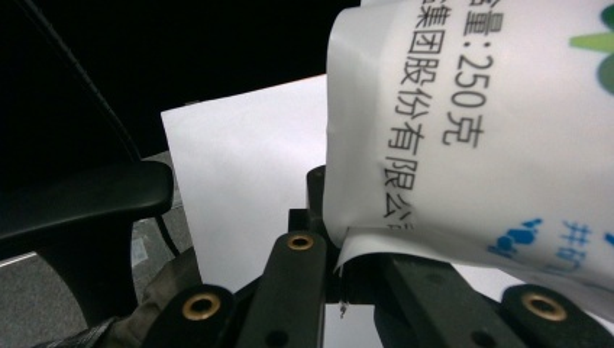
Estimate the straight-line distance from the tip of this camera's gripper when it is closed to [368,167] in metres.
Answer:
0.044

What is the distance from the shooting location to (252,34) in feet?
3.415

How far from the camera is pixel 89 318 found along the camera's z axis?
43.0cm

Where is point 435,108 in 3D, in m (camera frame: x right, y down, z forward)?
(0.025, -0.013, 0.062)

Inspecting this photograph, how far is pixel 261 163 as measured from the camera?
0.301 meters

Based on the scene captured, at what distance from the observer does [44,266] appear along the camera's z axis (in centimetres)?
99.0

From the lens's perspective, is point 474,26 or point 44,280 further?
point 44,280

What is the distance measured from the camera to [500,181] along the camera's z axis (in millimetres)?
60

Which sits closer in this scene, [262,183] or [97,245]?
[262,183]

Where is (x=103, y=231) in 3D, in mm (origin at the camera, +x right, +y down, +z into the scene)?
(-217, 62, 334)

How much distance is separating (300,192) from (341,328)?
4.62 inches

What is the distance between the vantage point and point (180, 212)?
1.154 m

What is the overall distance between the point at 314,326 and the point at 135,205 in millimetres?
329

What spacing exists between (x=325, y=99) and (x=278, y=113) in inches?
2.56

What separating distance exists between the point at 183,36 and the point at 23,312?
0.917m

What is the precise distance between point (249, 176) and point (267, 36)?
90.8 cm

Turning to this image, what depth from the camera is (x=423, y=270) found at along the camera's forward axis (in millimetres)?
65

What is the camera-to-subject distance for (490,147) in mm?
59

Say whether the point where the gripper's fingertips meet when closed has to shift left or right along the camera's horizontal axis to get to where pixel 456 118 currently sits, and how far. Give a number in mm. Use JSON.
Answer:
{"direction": "right", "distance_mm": 20}

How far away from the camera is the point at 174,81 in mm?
1044

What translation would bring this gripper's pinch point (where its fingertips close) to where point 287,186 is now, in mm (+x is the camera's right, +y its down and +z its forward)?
(-25, 4, 160)

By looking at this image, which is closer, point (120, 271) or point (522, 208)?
point (522, 208)

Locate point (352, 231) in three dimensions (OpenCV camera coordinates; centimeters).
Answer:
(1.1, 1.4, 7.6)

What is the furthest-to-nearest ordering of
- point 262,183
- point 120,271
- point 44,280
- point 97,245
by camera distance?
1. point 44,280
2. point 120,271
3. point 97,245
4. point 262,183

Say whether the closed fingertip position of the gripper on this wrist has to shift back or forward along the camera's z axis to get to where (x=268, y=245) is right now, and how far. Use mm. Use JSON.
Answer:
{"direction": "forward", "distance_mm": 110}

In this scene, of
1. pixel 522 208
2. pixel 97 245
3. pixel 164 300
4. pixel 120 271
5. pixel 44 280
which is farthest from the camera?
pixel 44 280

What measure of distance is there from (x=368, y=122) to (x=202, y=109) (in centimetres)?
36.1
